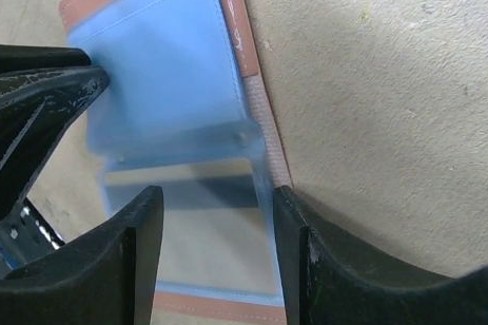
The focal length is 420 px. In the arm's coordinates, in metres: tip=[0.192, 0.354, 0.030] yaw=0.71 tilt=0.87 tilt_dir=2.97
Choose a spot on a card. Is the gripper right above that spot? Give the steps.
Card: at (193, 203)
Going straight down, the gripper lands at: (239, 183)
Offset right in the image ≈ -0.024 m
Offset up in the image ≈ -0.015 m
Image right, in the arm's axes = (cos(yaw), sin(yaw)) = (cos(0.71), sin(0.71)) = (0.758, 0.652)
Image up, in the arm's axes = (-sin(yaw), cos(yaw)) = (-0.652, 0.758)
Move = offset right × image right + offset up × image up = -0.024 × (0.758, 0.652) + (-0.015) × (-0.652, 0.758) = (-0.008, -0.027) m
New position = tip + move = (0.192, 0.354) + (-0.008, -0.027) = (0.184, 0.327) m
Distance to move = √((-0.008)² + (-0.027)²) = 0.028 m
Lined up (within 0.02 m)? 0.028 ≥ 0.02, so no
